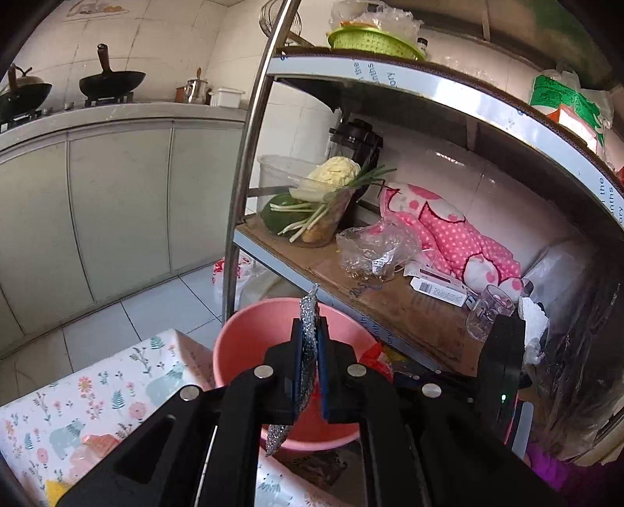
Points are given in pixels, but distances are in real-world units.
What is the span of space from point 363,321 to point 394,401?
1.175 feet

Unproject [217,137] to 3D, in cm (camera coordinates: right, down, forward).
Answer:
(-37.8, -51.7, 81.9)

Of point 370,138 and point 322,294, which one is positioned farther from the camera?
point 370,138

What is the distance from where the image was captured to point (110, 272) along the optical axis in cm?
69.8

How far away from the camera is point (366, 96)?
0.607 meters

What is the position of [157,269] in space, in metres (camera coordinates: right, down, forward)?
(-0.676, 0.016, 0.900)

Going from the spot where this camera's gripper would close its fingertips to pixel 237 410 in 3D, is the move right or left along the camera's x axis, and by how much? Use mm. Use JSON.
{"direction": "left", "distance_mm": 22}

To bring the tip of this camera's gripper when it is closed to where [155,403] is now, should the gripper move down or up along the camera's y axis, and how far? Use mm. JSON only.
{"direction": "down", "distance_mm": 122}

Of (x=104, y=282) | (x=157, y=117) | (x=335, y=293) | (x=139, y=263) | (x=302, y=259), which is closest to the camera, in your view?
(x=335, y=293)

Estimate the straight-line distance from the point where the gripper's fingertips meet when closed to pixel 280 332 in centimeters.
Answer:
25.6

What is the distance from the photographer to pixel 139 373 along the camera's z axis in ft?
0.698

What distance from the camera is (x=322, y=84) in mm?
475

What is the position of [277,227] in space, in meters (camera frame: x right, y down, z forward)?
(-0.070, -0.078, 0.491)

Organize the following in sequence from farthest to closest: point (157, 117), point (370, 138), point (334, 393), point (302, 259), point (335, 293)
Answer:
point (157, 117), point (370, 138), point (302, 259), point (335, 293), point (334, 393)

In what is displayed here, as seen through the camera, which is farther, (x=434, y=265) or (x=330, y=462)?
(x=434, y=265)

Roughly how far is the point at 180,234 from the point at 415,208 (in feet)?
2.984

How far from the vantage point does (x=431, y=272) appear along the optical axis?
19.20 inches

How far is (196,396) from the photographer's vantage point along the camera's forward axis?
6.5 cm

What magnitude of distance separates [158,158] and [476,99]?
907 millimetres

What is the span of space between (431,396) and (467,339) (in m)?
0.413

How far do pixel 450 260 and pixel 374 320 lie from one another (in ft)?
1.005

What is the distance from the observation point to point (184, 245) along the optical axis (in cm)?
97.0

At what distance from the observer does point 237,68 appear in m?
0.864

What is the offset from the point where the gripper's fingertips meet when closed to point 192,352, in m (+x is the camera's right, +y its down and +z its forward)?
(-0.160, 0.083, 0.151)

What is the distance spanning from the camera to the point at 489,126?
0.210 metres

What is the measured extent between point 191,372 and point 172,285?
0.911m

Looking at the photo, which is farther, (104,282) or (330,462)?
(104,282)
